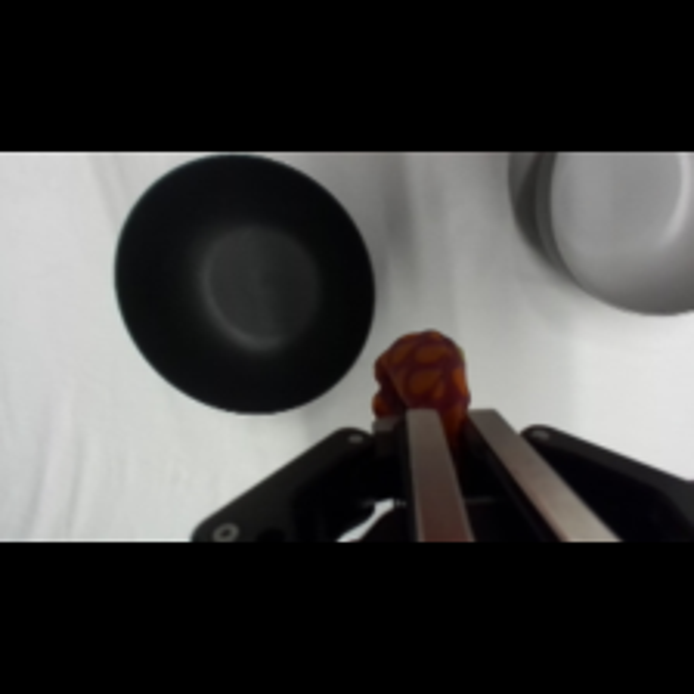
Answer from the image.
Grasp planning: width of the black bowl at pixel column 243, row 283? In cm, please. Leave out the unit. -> 17.6
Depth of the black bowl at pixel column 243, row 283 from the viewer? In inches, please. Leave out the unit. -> 12.3
